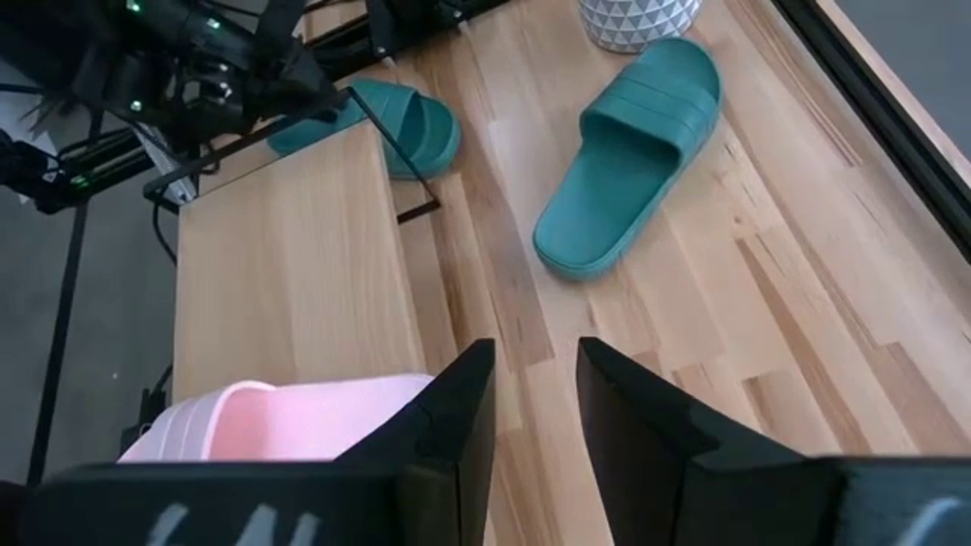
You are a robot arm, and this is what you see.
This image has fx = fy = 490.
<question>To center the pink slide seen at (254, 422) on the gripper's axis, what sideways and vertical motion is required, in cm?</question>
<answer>Left 15.3 centimeters / down 13.1 centimeters</answer>
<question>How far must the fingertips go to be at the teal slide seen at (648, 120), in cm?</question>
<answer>38.4 centimeters</answer>
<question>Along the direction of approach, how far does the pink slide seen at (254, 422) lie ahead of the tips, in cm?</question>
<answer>14.7 centimeters</answer>
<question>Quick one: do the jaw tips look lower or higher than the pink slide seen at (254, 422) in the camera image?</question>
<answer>Higher</answer>
